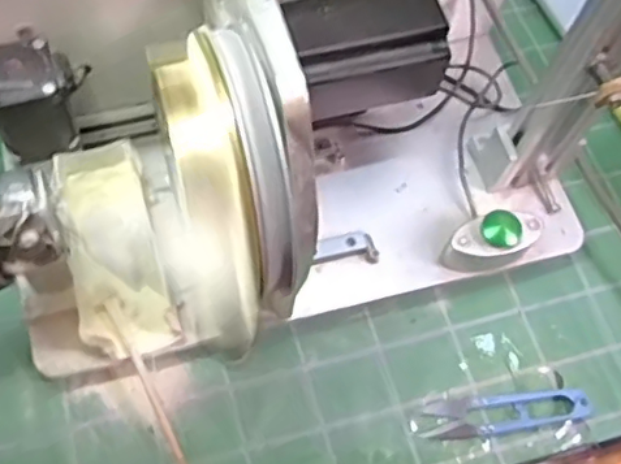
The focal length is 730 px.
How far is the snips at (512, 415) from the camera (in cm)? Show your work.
Edge pixels: (411, 423), (591, 409)
Physical span ≈ 10.8 cm
Span in pixels = √((591 - 411)² + (423 - 409)²) = 181 px
Depth = focal length · physical span / span in pixels = 730 · 10.8 / 181 = 43.6 cm
